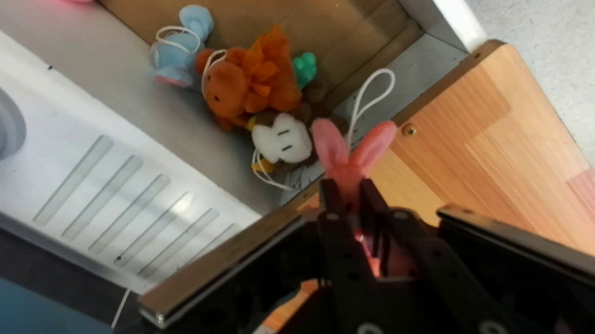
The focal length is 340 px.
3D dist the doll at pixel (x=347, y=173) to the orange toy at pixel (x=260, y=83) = 3.2 inches
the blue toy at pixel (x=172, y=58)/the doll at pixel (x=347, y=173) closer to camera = the doll
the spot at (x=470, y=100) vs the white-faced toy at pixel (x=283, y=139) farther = the white-faced toy at pixel (x=283, y=139)
